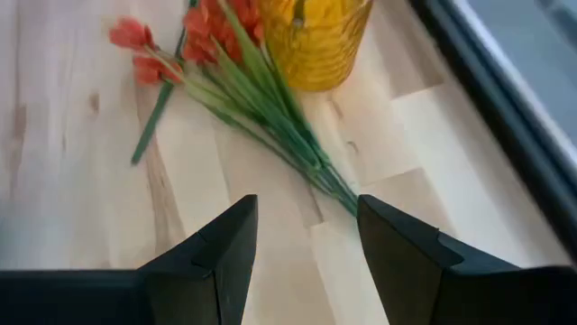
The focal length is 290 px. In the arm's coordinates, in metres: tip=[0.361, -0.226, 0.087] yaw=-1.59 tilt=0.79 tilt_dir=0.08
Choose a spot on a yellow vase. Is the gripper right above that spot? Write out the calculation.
Yellow vase: pixel (313, 32)
Spot straight below the gripper: (316, 243)
Error right in the picture ≈ 0.002 m
Error up in the picture ≈ 0.104 m
Picture right, in the arm's axes = (cos(yaw), sin(yaw)) = (cos(-1.59), sin(-1.59)) = (-0.019, -1.000)
Picture up, in the arm's axes = (-sin(yaw), cos(yaw)) = (1.000, -0.019)
Move = error right × picture right + error up × picture up = 0.002 × (-0.019, -1.000) + 0.104 × (1.000, -0.019) = (0.104, -0.004) m
Target = tip + move = (0.361, -0.226) + (0.104, -0.004) = (0.465, -0.230) m
Length of the move = √(0.104² + (-0.004)²) = 0.104 m
Lined up (within 0.02 m)? 0.104 ≥ 0.02, so no
